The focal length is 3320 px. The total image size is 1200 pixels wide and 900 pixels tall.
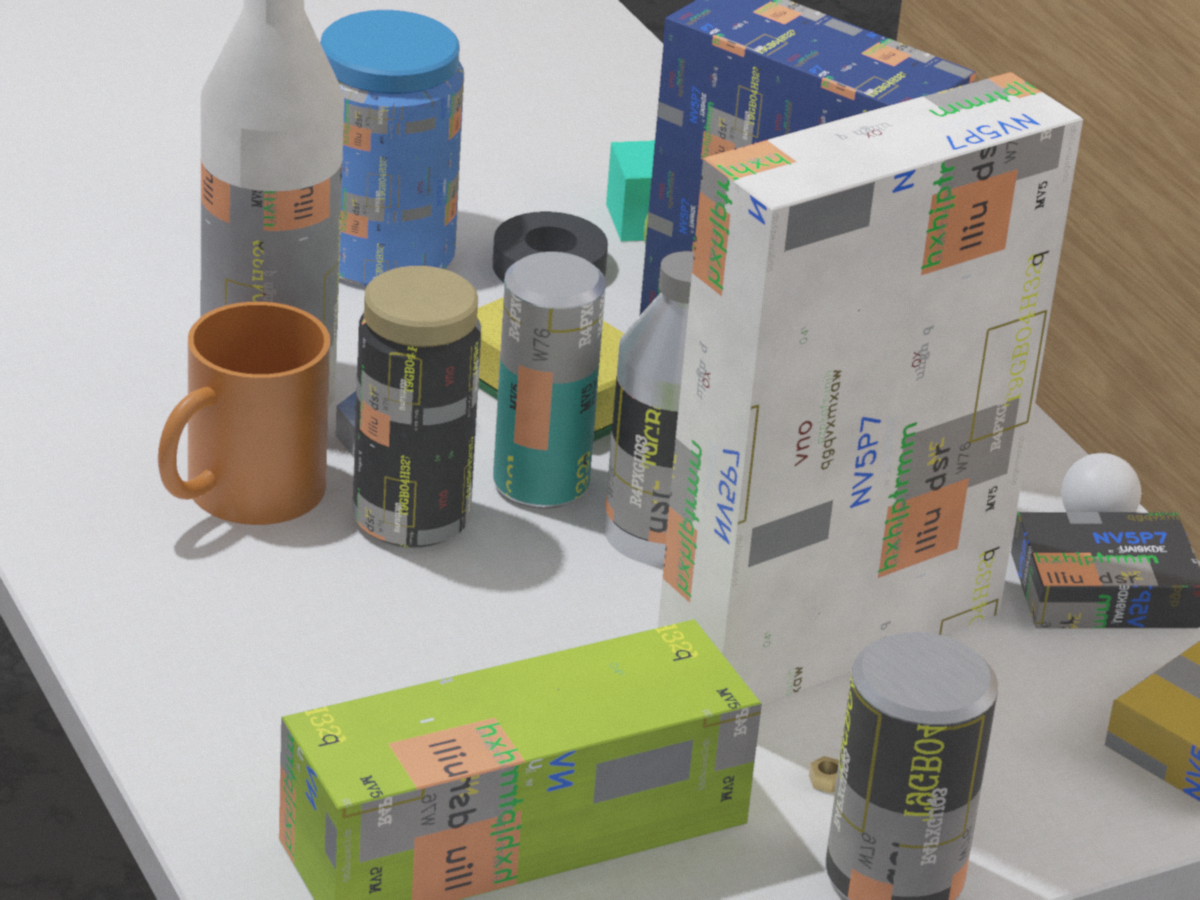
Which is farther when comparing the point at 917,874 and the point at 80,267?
the point at 80,267

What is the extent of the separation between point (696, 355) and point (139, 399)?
415 millimetres

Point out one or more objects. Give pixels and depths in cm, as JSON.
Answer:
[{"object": "box", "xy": [1107, 570], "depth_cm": 173.1}]

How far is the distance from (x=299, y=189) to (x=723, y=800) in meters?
0.42

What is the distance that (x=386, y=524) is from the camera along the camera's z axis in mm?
1741

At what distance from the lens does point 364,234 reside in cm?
194.2

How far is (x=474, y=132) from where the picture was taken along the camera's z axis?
213.4 centimetres

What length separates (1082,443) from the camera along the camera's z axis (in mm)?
2504

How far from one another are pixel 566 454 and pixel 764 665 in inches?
7.48

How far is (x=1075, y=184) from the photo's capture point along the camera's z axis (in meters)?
2.44

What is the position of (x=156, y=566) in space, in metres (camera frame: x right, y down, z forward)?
(-0.230, 0.060, 1.724)

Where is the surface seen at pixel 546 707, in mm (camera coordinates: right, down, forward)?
(-25, 119, 1530)

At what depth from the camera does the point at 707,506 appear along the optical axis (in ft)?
5.24

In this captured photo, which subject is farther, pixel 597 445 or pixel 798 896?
pixel 597 445

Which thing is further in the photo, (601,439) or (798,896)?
(601,439)

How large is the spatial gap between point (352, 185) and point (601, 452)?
22.9 centimetres

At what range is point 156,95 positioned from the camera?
214.6 cm

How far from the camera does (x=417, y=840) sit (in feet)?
4.90
